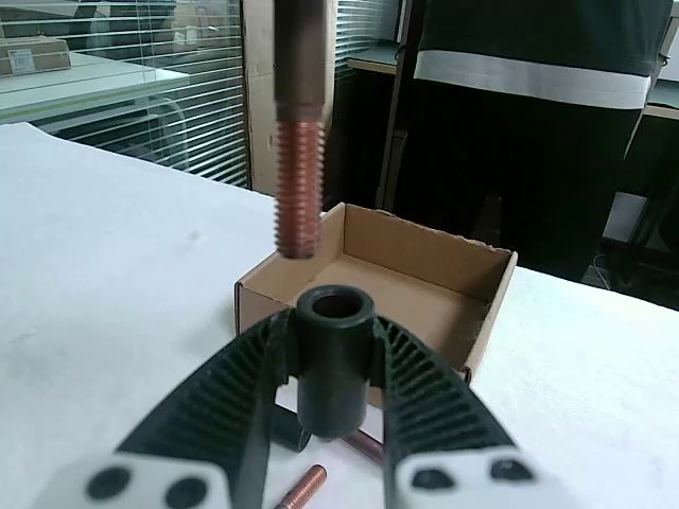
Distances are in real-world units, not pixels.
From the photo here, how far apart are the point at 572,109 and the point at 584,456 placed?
2.046 ft

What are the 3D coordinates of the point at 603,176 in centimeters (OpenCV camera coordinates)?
(42.7, -13.2, 80.9)

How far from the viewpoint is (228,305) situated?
362 millimetres

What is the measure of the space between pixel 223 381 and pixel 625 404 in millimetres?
304

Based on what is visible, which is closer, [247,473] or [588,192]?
[247,473]

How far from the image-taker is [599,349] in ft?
1.179

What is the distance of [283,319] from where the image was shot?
0.127m

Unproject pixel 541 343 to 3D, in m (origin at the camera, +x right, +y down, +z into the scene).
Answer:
(0.144, 0.066, 0.360)

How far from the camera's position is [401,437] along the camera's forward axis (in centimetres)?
8.7

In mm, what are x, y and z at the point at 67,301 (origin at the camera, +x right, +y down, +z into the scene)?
(-204, 34, 347)

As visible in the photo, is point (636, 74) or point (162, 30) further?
point (162, 30)

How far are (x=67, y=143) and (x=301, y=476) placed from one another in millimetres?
560

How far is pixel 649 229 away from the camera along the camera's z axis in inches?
64.65

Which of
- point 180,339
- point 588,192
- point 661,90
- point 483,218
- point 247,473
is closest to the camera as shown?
point 247,473

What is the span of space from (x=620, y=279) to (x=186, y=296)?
172.0 centimetres

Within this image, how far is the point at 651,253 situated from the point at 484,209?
1.080 metres

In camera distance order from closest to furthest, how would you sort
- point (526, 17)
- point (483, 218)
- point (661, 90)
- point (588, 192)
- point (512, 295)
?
point (512, 295), point (526, 17), point (588, 192), point (483, 218), point (661, 90)

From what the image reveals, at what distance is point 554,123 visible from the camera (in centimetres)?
77.0

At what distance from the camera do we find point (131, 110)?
0.902 metres

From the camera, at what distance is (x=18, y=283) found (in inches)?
14.19

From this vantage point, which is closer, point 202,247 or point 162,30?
point 202,247

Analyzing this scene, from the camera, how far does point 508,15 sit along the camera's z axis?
0.727 metres

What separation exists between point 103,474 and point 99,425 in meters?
0.220
